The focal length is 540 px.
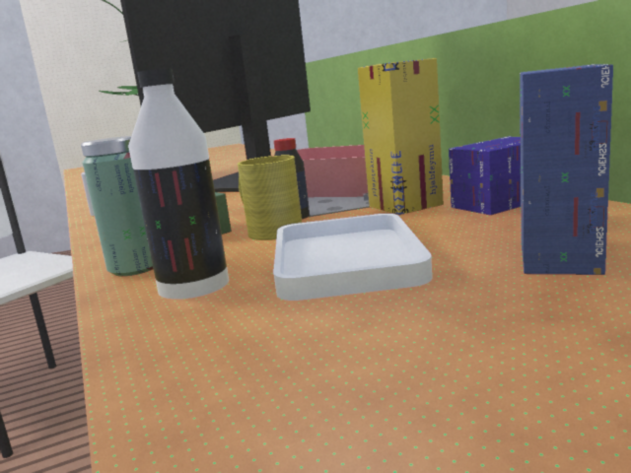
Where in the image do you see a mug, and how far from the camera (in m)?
(269,195), 0.644 m

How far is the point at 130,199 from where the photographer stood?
22.05 inches

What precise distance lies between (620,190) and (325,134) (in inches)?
47.09

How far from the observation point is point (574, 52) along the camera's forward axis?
3.268 ft

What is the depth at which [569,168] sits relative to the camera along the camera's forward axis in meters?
0.427

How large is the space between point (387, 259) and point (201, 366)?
23.1 centimetres

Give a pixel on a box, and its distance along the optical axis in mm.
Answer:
(565, 168), 428 mm

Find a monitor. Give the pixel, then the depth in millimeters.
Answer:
(225, 63), 1000 millimeters

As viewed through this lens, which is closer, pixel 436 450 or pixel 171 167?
pixel 436 450

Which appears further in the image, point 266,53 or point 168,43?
point 266,53

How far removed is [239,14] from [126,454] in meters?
0.930

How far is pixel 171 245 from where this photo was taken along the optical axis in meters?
0.483

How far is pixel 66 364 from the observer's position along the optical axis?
206.1 centimetres

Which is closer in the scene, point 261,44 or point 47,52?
point 261,44

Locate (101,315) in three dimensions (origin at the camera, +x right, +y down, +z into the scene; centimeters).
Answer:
(-19.1, 7.1, 47.8)

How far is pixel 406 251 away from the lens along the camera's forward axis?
548 mm

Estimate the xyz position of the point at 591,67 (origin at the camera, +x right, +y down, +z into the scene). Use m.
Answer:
(0.207, -0.127, 0.402)

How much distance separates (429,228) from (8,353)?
7.128 feet

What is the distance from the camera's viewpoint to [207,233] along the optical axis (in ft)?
1.617

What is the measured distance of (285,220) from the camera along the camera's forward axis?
2.152 ft
